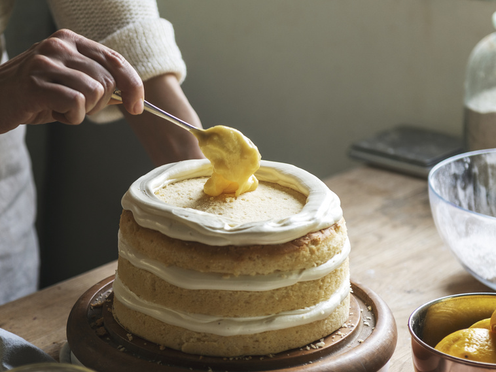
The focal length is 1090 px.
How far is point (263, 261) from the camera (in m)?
0.79
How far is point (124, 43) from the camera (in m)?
1.07
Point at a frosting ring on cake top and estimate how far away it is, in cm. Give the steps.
Location: (218, 225)
Edges: (122, 204), (341, 209)
Apparent size = sqrt((341 - 122)^2 + (209 - 204)^2) = 219 px
True size ≈ 16.3 cm
Distance from the camera = focal length * true size / apparent size = 1090 * 16.3 / 219 = 81.1 cm
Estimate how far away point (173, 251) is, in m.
0.80
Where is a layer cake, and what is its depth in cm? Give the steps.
Location: (230, 261)
Edges: (120, 259), (346, 266)
Apparent size = sqrt((346 - 120)^2 + (266 - 259)^2) = 226 px
True size ≈ 16.7 cm
Distance from the camera = focal length * true size / apparent size = 1090 * 16.7 / 226 = 80.5 cm
